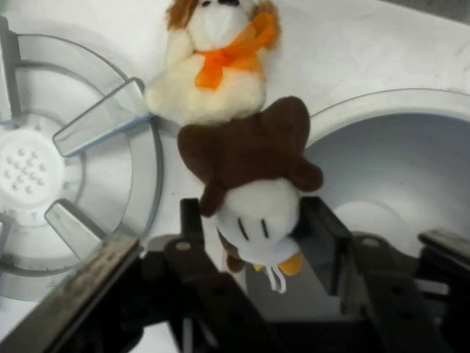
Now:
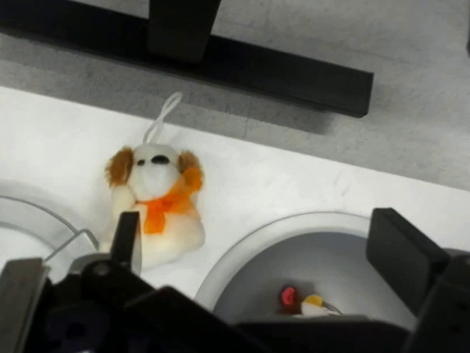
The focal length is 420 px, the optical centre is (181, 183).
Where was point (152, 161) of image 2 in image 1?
[219, 1]
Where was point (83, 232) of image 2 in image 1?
[133, 80]
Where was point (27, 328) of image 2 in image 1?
on the gripper
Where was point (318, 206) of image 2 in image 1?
[426, 81]
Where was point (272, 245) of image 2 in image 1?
[355, 124]
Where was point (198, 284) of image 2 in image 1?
hidden
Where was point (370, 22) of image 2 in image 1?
out of view
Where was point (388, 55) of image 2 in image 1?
out of view
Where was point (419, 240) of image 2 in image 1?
on the gripper
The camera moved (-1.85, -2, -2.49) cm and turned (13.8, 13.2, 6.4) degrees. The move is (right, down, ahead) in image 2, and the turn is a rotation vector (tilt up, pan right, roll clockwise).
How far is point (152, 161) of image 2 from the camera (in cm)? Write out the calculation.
Match in image 1: (219, 1)
Lens distortion: small
Without the rotation = (219, 1) rotated by (-13.8, -13.2, -6.4) degrees = (108, 113)
Parallax in y = 113 - 161 = -48 px
Pixels from centre = 113 - 183 = -70 px
Depth = (focal length * move down - pixels from centre * move ahead) / parallax = (420 * (-2) - (-70) * (-2.49)) / (-48) = (-840 - 174.3) / (-48) = -1014.3 / (-48) = 21.1 cm
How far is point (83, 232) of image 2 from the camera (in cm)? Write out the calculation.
Match in image 1: (133, 80)
Lens distortion: small
Without the rotation = (133, 80) rotated by (-13.8, -13.2, -6.4) degrees = (27, 192)
Parallax in x = 27 - 83 = -56 px
Pixels from centre = 27 - 181 = -154 px
Depth = (focal length * move right - pixels from centre * move ahead) / parallax = (420 * (-1.85) - (-154) * (-2.49)) / (-56) = (-777 - 383.46) / (-56) = -1160.46 / (-56) = 20.7 cm
